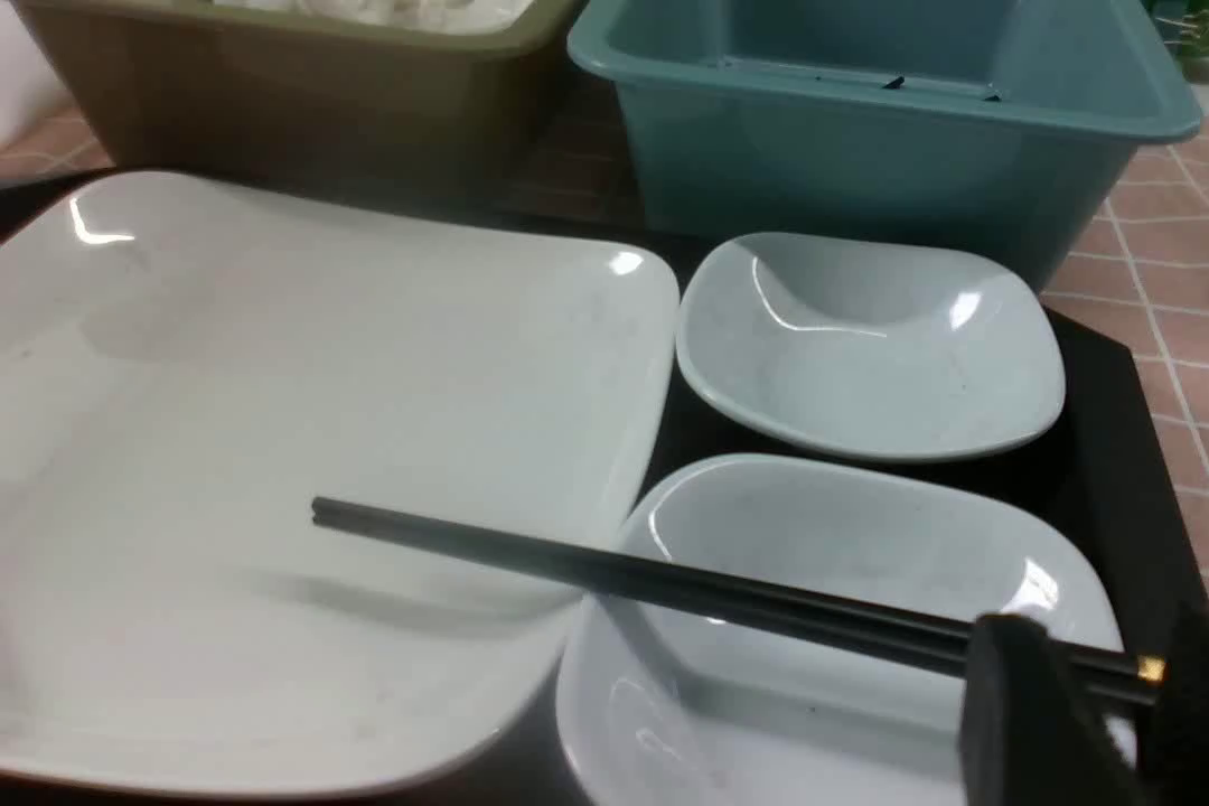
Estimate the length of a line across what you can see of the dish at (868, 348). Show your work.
True size ≈ 13.4 cm
Edge pixels: (677, 331), (1063, 371)
Size in the image = √((1063 - 677)² + (371 - 331)²) = 388 px
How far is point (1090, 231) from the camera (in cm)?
50.4
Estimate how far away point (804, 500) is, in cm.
29.9
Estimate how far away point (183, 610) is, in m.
0.27
